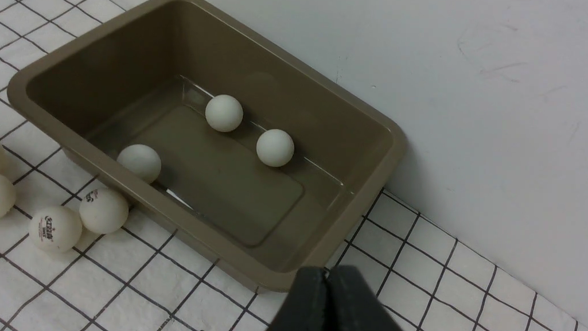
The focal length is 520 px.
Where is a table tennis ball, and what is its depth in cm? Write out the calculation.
Location: (275, 145)
Edges: (256, 148), (294, 148)
Span in the image = 294 − 256 = 38 px
Physical span ≈ 3.9 cm
Distance from the camera = focal length × physical span / span in the image = 520 × 3.9 / 38 = 53.4 cm
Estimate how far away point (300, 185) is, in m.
0.556
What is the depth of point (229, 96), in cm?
56.5
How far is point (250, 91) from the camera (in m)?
0.573
